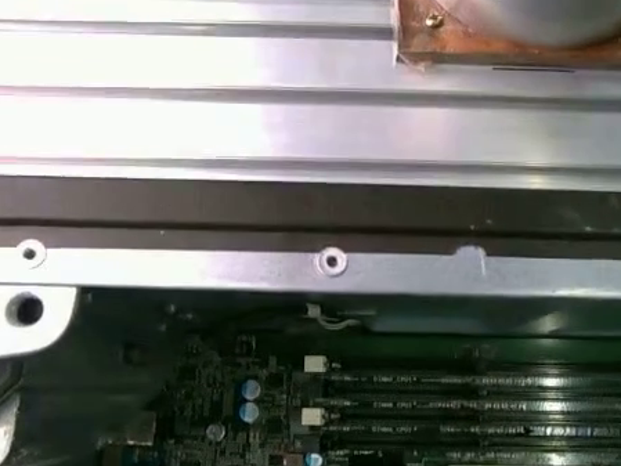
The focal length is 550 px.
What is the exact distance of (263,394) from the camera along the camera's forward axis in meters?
0.228

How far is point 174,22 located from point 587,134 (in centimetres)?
22.6

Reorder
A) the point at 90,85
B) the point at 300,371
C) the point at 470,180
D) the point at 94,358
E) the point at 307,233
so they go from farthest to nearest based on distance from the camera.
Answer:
the point at 90,85 > the point at 470,180 > the point at 300,371 > the point at 94,358 > the point at 307,233

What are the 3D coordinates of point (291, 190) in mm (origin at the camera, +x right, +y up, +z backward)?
(-3, 7, -93)

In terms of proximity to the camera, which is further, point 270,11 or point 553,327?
point 270,11

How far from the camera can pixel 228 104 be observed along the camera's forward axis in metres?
0.290

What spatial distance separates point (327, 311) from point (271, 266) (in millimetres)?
113

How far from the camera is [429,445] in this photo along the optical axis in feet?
0.717

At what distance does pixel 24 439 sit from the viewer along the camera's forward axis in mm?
111

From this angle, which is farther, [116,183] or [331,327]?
[331,327]

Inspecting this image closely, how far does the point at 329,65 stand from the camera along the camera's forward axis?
29.4cm

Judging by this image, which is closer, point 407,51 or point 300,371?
point 300,371

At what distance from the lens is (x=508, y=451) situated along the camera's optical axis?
0.708 feet

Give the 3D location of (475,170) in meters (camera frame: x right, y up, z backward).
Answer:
(0.083, 0.031, -0.275)

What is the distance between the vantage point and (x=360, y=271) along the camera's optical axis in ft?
0.294

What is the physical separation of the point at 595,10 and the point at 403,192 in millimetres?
231

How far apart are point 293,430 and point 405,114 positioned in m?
0.166

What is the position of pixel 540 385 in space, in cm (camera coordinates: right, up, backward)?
(9.7, -6.4, -22.2)

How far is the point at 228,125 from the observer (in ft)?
0.940

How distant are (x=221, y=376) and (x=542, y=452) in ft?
0.449

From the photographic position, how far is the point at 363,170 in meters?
0.277

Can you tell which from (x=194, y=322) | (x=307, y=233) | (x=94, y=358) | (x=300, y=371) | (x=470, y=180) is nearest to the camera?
(x=307, y=233)

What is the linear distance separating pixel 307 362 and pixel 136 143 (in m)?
0.148
